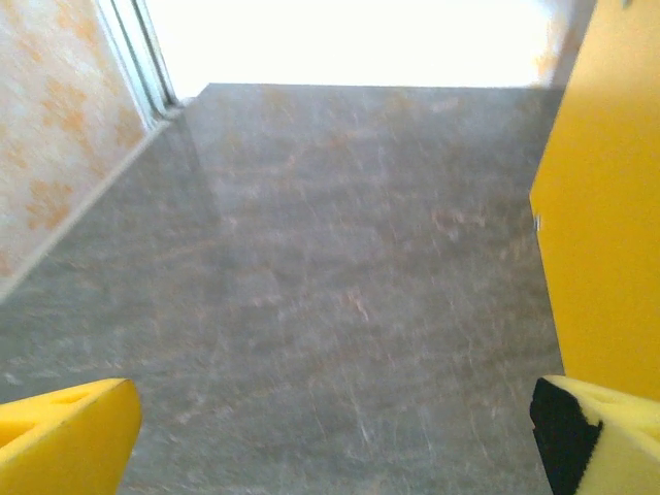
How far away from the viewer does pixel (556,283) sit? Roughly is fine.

It's roughly 22 centimeters from the lens.

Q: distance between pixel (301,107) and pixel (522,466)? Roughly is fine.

Looks like 36 centimeters.

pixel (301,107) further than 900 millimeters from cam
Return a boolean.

False

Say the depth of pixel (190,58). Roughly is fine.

Somewhere near 47 centimeters.

